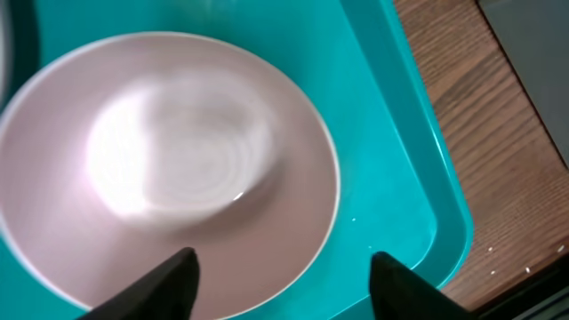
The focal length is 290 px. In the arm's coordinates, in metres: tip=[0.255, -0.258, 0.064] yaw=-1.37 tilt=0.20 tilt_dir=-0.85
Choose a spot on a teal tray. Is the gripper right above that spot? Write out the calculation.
Teal tray: pixel (332, 41)
Spot straight below the gripper: (264, 190)
Offset right in the picture ~ 0.035 m
Offset up in the picture ~ 0.071 m
Picture right, in the arm's axes = (cos(yaw), sin(yaw)) = (cos(-1.37), sin(-1.37)) = (0.199, -0.980)
Picture up, in the arm's axes = (-sin(yaw), cos(yaw)) = (0.980, 0.199)
Move = offset right * picture right + offset up * picture up = 0.035 * (0.199, -0.980) + 0.071 * (0.980, 0.199) = (0.077, -0.020) m
Target = tip + move = (0.255, -0.258) + (0.077, -0.020) = (0.332, -0.278) m
Distance to move = sqrt(0.077**2 + (-0.020)**2) = 0.080 m
Lined up (within 0.02 m)? 0.080 >= 0.02, so no
